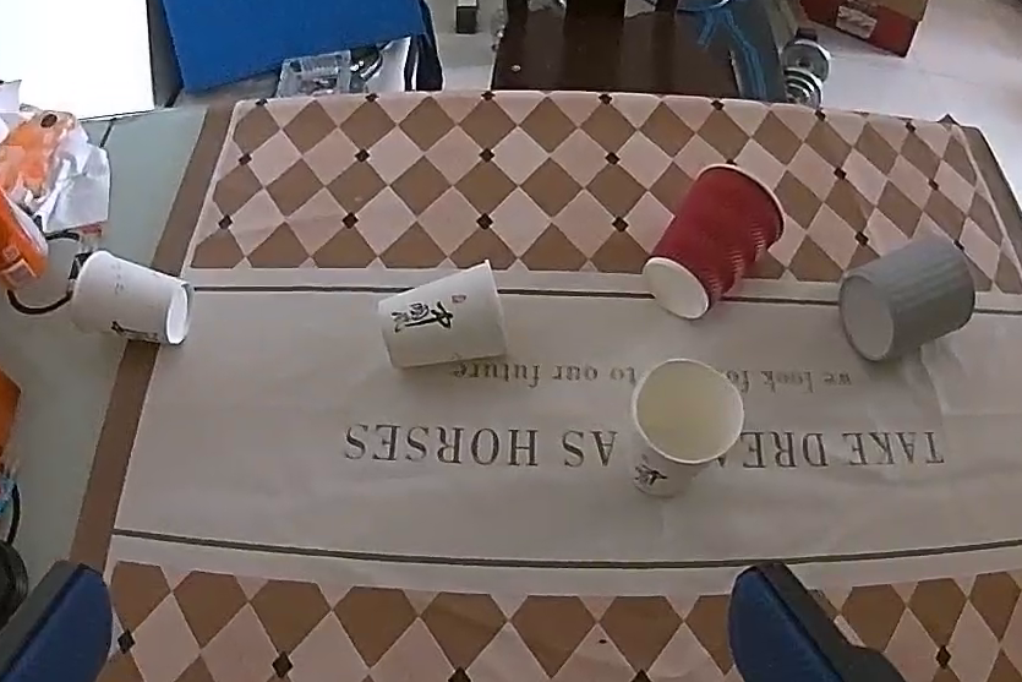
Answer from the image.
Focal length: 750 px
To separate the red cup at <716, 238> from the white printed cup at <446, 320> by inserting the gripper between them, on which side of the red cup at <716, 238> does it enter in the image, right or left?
left
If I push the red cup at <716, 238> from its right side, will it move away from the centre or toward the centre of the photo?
toward the centre
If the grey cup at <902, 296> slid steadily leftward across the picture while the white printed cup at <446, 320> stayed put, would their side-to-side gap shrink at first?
yes
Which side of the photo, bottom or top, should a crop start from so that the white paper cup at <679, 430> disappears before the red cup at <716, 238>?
bottom
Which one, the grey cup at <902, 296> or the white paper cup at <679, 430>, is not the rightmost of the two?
the white paper cup
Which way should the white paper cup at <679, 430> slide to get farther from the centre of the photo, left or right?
right
